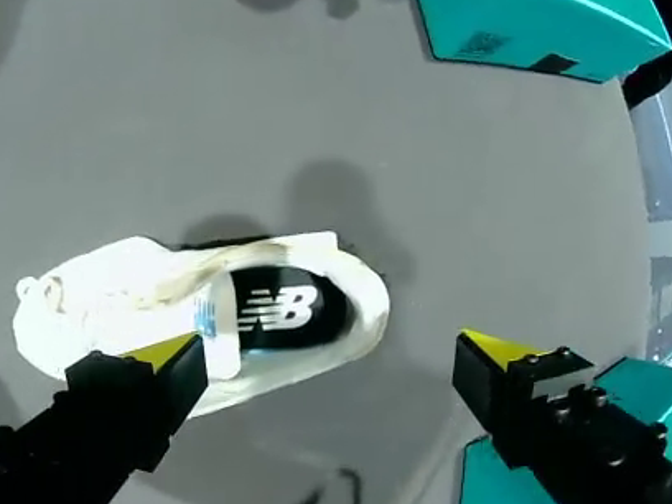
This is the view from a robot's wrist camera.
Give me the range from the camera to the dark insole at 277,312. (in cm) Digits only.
23.5
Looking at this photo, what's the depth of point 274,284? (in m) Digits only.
0.235
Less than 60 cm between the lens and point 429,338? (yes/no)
Yes
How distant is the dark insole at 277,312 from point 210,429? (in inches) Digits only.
5.5
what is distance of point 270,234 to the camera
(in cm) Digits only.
27.3
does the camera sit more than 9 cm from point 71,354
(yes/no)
Yes
